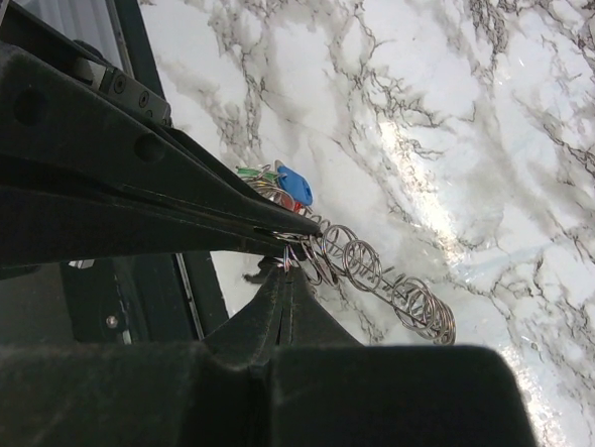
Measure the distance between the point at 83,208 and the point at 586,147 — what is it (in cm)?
32.8

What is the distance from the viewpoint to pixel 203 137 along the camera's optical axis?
38.9 cm

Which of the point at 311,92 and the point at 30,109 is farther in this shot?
the point at 311,92

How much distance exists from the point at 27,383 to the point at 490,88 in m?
0.354

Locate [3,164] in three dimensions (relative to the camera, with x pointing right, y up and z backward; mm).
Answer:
(-64, 13, -86)

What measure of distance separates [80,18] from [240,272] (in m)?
0.383

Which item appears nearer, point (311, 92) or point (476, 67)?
point (476, 67)

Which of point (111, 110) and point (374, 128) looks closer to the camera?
point (111, 110)

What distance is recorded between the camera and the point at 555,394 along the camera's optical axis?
0.261m

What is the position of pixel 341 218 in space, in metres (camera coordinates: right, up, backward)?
(0.037, 0.004, -0.330)

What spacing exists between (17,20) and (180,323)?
0.942 feet

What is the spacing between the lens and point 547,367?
0.265 m

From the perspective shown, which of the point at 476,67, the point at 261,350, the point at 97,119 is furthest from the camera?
the point at 476,67

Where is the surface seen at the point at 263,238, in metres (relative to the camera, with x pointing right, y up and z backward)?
(-0.013, -0.006, -0.149)

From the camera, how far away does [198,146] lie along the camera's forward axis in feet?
0.579

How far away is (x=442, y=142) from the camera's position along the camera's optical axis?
31.7 centimetres

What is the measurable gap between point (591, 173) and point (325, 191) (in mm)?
199

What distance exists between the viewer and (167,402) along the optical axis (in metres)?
0.033

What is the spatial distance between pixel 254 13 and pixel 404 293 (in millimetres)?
311

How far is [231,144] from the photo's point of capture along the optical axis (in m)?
0.378

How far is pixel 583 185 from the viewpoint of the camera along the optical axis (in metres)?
0.280

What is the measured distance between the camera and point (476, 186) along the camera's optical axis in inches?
11.91

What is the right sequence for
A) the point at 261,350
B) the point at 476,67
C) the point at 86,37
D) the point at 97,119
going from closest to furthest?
the point at 261,350, the point at 97,119, the point at 476,67, the point at 86,37
